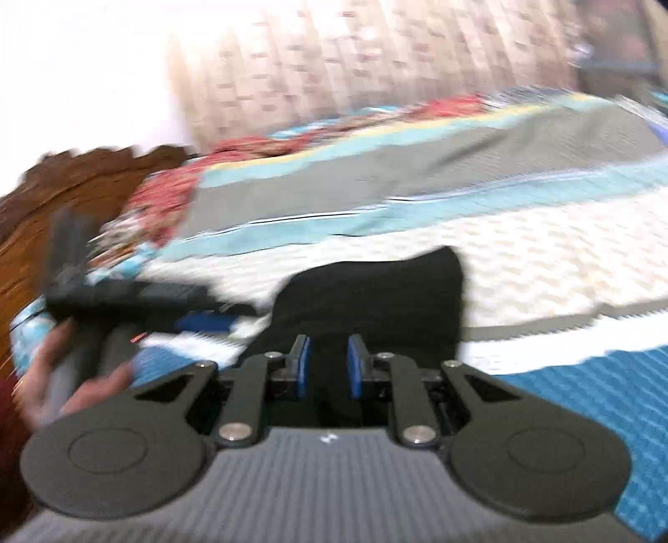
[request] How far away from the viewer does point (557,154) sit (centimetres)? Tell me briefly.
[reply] The range from the camera to point (557,154) is 44.0 centimetres.
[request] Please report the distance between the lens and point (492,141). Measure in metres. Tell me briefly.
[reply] Looking through the camera, point (492,141) is about 0.536 metres away.
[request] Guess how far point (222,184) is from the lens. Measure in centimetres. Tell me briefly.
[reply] From the lens, point (222,184) is about 95.7 centimetres away.
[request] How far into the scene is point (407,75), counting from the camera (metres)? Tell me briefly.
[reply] Point (407,75) is at a depth of 1.065 metres.
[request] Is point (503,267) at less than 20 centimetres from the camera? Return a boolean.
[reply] False
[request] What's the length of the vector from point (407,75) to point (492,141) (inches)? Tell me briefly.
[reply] The 3D distance between point (407,75) and point (492,141) comes to 29.5 inches.
